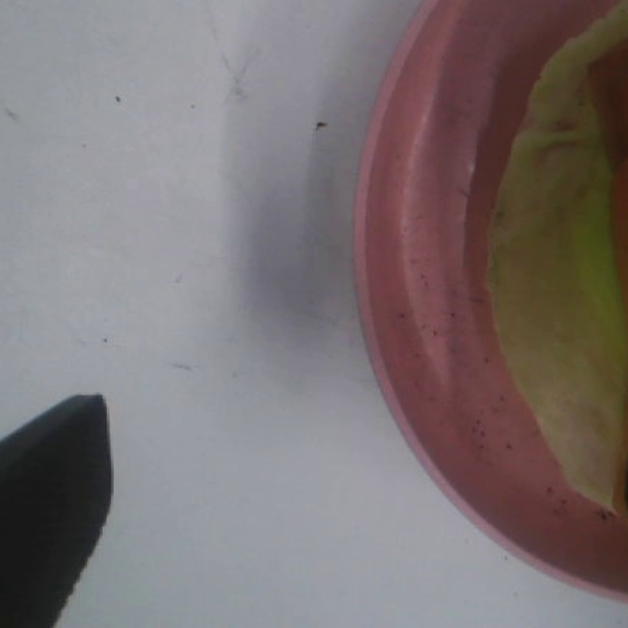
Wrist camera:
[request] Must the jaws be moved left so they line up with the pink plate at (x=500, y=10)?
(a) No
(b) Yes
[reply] a
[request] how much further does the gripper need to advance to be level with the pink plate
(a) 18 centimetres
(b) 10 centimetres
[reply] b
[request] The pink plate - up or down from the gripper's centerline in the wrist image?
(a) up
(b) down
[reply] a
